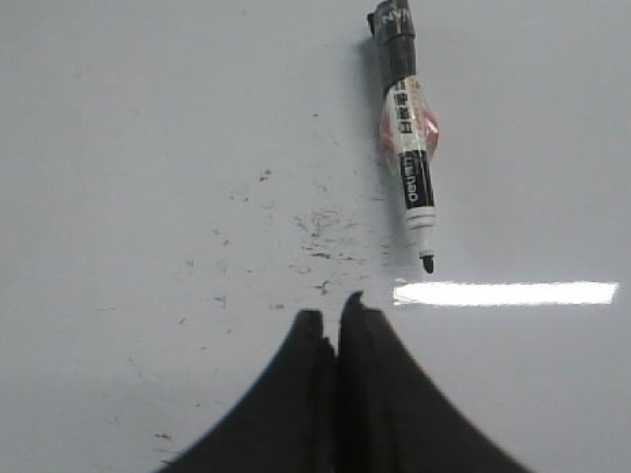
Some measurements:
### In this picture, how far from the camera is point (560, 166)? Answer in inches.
13.3 in.

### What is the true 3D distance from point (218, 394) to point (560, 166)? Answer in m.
0.206 m.

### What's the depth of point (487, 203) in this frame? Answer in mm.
338 mm.

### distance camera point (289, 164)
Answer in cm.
34.6 cm.

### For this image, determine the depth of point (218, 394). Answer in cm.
33.2 cm.

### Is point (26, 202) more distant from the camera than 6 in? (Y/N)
Y.

